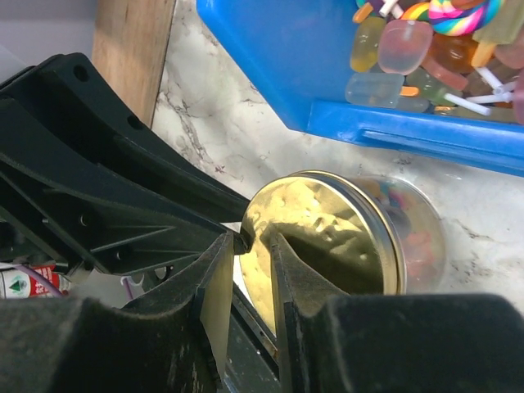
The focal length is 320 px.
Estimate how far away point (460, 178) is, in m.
0.153
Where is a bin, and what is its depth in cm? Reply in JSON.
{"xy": [290, 45], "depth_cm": 12.6}
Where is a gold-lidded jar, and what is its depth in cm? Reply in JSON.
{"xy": [366, 231], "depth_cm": 11.7}
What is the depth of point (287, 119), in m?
0.144
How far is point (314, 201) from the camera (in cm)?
13.2
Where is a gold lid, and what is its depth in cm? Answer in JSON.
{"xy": [333, 229], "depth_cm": 12.6}
